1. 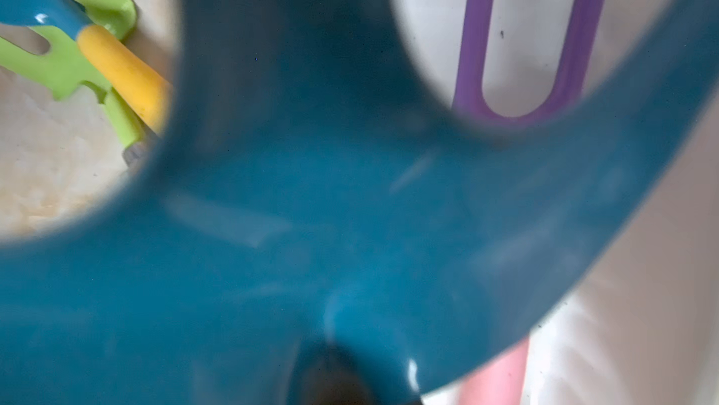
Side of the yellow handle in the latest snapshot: left.
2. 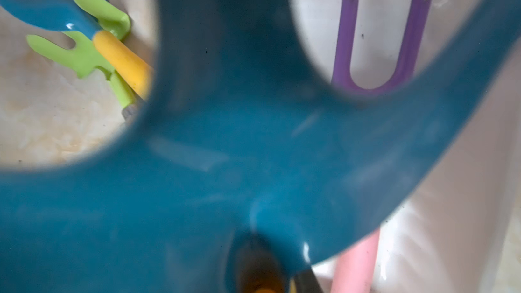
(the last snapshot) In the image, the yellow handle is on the left.
